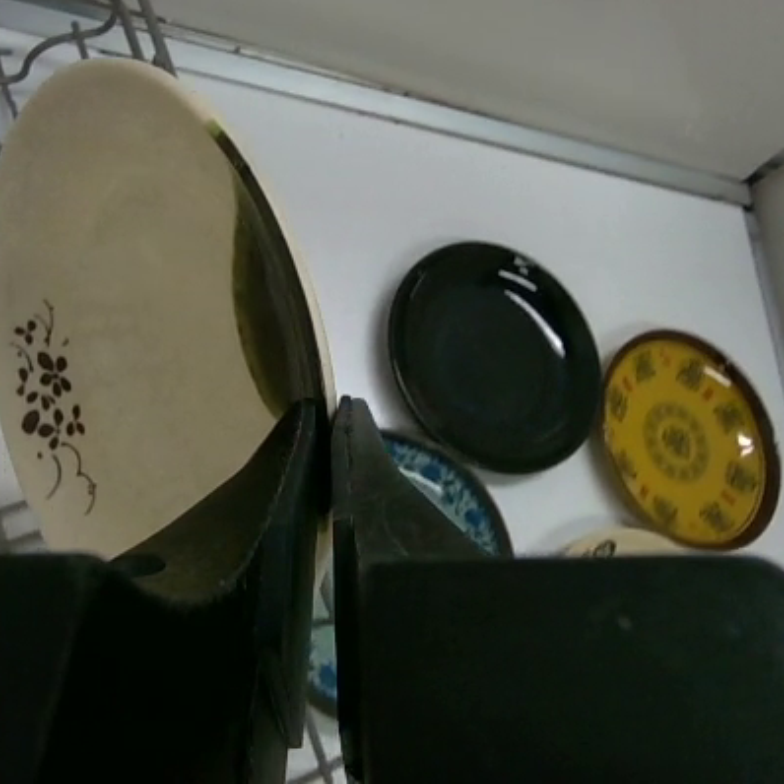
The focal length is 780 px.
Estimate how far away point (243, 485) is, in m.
0.100
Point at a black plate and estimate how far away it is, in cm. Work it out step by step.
Location: (491, 345)
Endpoints: (440, 251), (547, 466)
Span in the image = sqrt((547 - 440)^2 + (466 - 251)^2) = 240 px
Physical span ≈ 14.3 cm
Depth = focal length * physical span / span in the image = 780 * 14.3 / 240 = 46.5 cm
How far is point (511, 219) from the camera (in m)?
0.535
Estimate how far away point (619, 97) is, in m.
0.575
